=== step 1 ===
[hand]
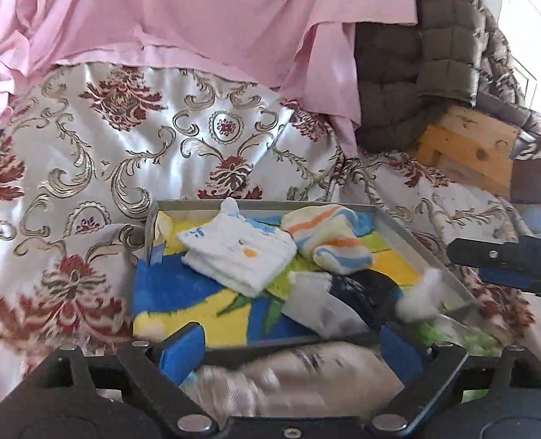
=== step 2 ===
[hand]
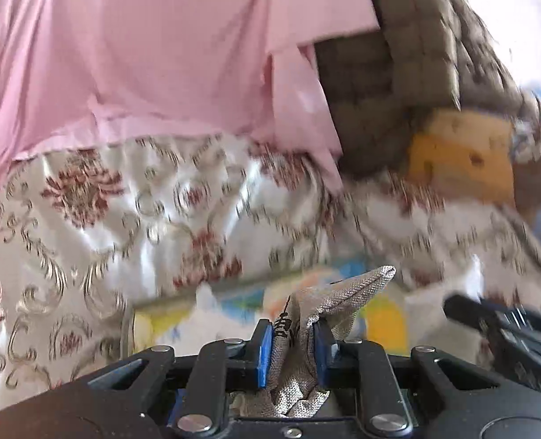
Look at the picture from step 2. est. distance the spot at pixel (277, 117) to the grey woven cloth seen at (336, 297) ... 59 cm
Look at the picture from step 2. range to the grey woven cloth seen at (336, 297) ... 15 cm
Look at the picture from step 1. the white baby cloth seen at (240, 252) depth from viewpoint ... 37 cm
